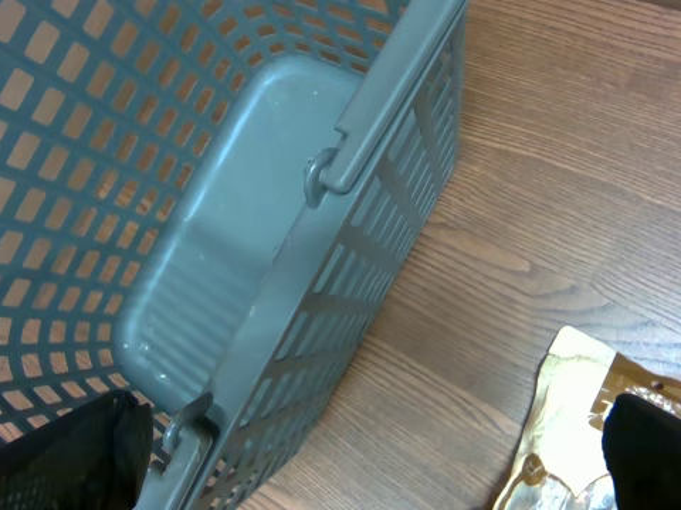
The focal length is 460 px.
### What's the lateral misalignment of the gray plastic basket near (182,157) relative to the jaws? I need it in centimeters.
17.5 cm to the left

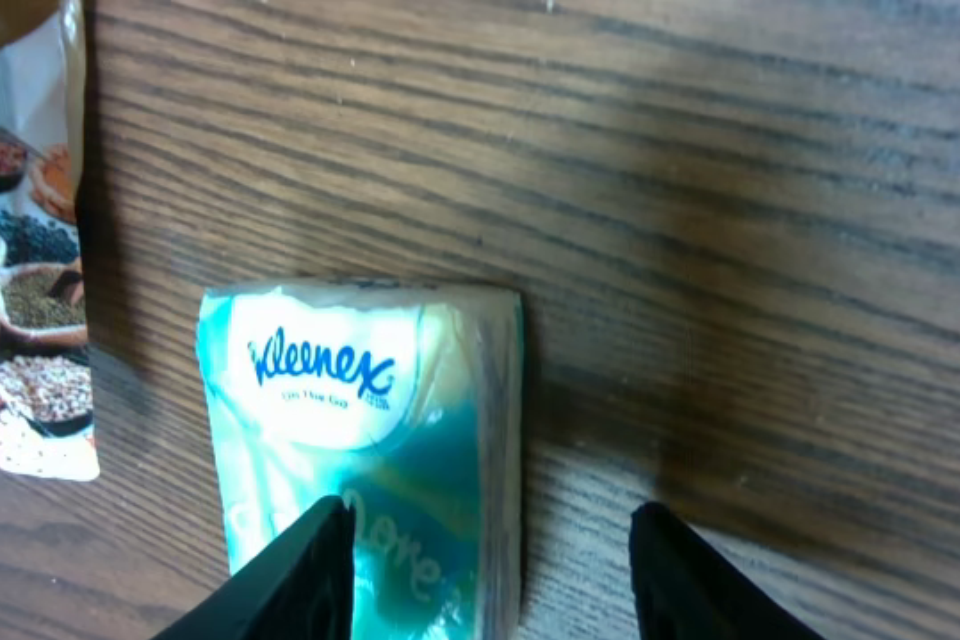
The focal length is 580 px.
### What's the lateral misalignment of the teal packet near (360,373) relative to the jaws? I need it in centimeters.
2.4 cm to the left

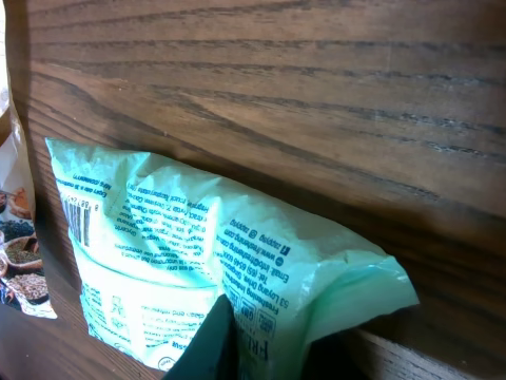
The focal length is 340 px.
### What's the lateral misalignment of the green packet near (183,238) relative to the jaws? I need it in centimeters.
2.6 cm to the left

